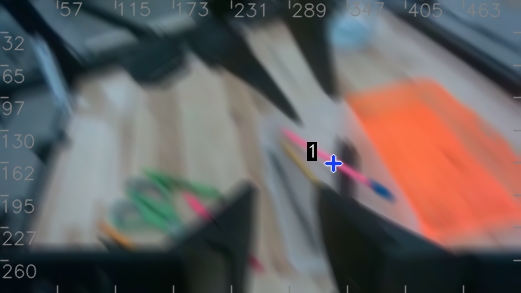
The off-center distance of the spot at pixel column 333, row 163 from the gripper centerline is 3.2 inches right.
